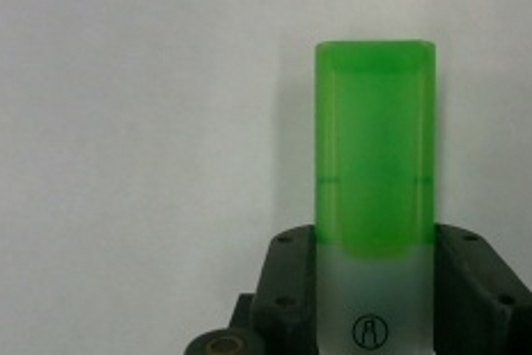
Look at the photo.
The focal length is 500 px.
- length (the green cap at (370, 145)): 4 cm
- the green cap at (370, 145) width across: 2 cm
